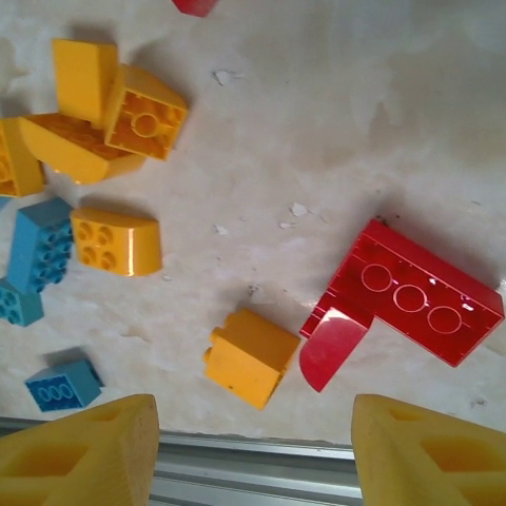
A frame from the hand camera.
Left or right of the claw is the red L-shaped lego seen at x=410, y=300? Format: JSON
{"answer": "right"}

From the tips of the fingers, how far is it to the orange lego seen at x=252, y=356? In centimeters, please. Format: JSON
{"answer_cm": 11.9}

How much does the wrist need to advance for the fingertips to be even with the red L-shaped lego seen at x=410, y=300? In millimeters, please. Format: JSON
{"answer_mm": 79}

